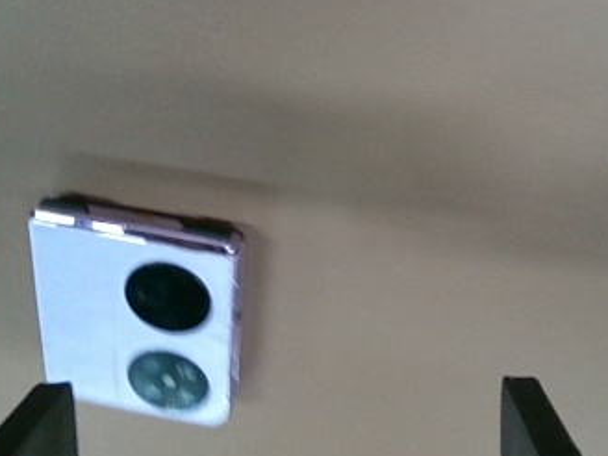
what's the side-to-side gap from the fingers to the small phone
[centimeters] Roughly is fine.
Left by 6 centimetres.
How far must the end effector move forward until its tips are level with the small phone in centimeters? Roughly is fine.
Around 8 centimetres.
